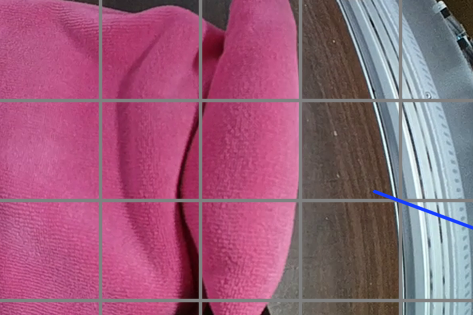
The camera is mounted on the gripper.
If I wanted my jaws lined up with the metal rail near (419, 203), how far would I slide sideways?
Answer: right: 15.6cm
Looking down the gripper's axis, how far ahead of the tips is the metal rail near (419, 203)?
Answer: 9.8cm
